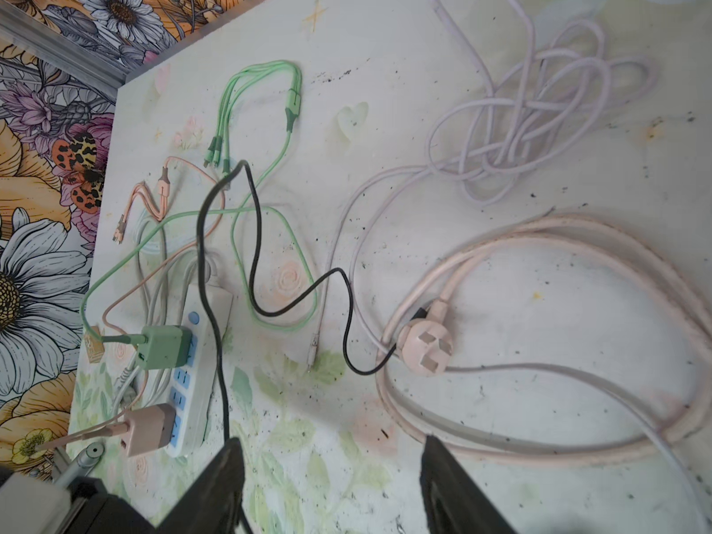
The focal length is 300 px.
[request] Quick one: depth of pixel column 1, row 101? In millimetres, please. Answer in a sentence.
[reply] In camera coordinates, pixel column 1, row 101 has a depth of 491 mm.
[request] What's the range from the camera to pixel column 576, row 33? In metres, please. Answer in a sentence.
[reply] Along the camera's viewing axis, pixel column 576, row 33 is 0.214 m out.
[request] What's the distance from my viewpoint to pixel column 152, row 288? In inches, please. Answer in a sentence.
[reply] Relative to the camera, pixel column 152, row 288 sits at a depth of 17.1 in.
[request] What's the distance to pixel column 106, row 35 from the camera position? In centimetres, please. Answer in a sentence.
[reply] The distance between the lens and pixel column 106, row 35 is 52.6 cm.
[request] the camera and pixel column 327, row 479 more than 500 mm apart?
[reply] no
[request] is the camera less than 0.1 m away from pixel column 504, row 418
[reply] no
